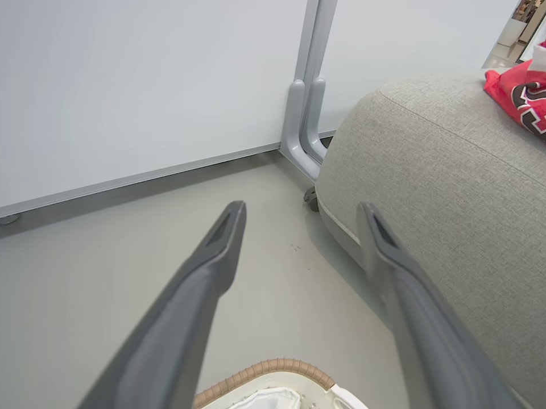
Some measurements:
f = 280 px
Measure how far the white wall panel seen at (99,86) and the grey post seen at (311,103) are from each other.
0.430 meters

Please give distance of the seat seen at (468,199) from the surface at (309,360).
0.312 meters

how far the surface at (447,151) from the surface at (418,190)
0.055 meters

Which one is more distant from the lens: the surface at (302,69) or the seat seen at (468,199)?
the surface at (302,69)

How much distance separates the camera from the grey post seen at (311,103)?
0.653 meters

Guess how far the white wall panel seen at (99,86) is from the lens.
0.406 meters

